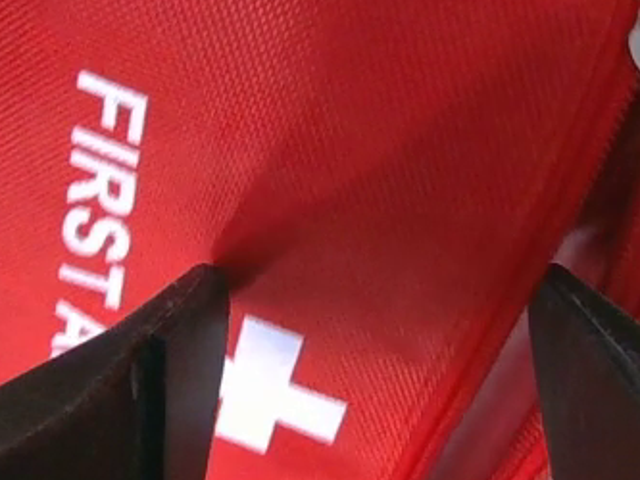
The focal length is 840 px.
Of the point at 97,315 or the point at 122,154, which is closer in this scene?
the point at 122,154

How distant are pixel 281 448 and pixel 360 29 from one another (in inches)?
3.62

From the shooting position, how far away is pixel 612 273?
141 millimetres

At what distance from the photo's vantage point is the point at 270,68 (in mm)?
133

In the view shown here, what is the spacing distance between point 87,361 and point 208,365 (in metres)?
0.035

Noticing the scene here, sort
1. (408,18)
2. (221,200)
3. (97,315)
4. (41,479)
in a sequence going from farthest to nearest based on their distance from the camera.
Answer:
(97,315) > (221,200) > (408,18) > (41,479)

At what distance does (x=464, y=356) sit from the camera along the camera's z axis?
6.03 inches

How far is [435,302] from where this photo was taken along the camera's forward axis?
149mm

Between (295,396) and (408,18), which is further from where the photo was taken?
(295,396)

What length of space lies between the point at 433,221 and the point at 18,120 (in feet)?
0.248

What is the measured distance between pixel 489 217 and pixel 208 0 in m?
0.057

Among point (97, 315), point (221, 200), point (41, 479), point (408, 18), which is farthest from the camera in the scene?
point (97, 315)

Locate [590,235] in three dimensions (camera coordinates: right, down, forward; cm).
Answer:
(4.7, -0.1, 14.2)

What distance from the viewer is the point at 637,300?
0.143m

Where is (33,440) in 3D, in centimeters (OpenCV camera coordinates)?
(-2.5, 1.7, 7.6)

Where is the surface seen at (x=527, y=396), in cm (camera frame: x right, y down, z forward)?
(4.1, 3.1, 16.4)

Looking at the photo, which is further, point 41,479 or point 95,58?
point 95,58

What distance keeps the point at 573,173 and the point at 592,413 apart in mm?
42

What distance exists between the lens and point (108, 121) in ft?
0.479

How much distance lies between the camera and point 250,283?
0.513 feet

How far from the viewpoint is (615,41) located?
120 mm

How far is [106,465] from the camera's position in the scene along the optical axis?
0.291 feet
